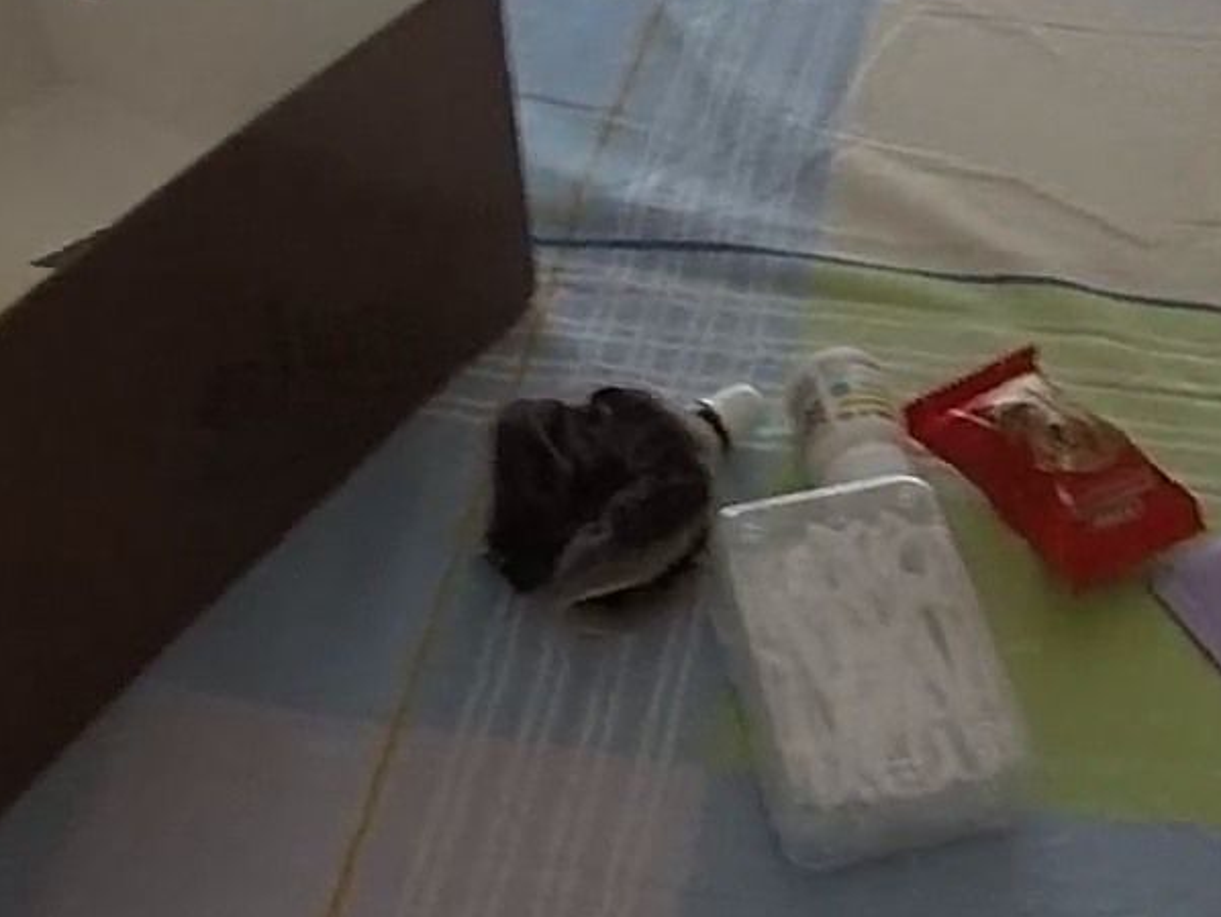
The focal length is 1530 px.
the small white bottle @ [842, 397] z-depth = 38.4 cm
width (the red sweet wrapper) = 3.6 cm
